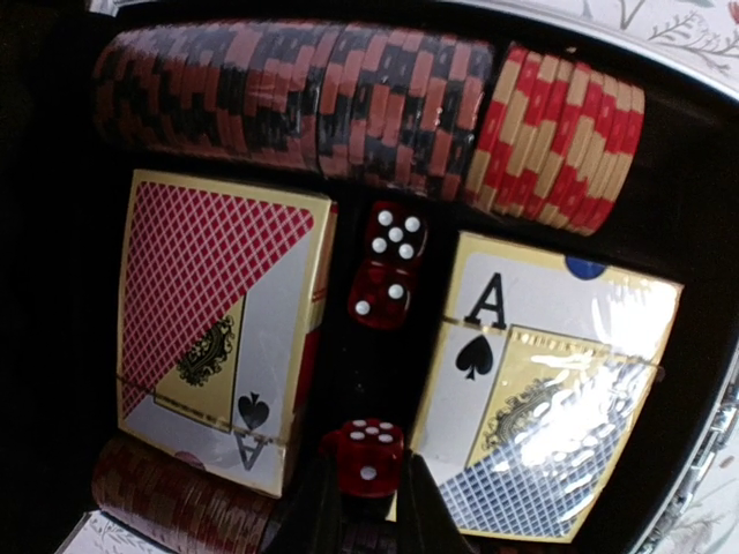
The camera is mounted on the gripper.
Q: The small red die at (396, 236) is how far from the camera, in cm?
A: Roughly 9.7cm
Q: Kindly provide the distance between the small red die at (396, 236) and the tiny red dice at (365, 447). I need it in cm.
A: Roughly 5.2cm
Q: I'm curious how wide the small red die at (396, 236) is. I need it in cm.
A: Roughly 1.5cm
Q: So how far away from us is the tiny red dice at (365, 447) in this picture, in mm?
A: Roughly 86mm
